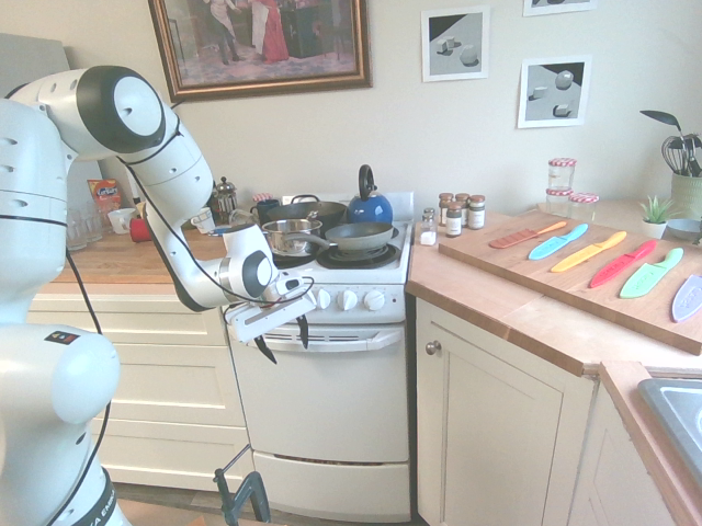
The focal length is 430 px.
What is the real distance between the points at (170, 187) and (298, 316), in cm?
45.9
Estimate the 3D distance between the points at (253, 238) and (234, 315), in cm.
18.7
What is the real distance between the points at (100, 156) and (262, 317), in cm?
51.7
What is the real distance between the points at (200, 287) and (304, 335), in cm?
30.9
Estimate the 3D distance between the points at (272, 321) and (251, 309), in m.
0.060
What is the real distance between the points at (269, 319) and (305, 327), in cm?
9.8
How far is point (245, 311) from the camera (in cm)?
95.2
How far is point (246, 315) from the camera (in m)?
0.955
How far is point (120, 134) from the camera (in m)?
0.500
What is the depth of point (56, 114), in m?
0.501
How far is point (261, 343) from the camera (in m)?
1.001
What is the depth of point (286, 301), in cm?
99.0
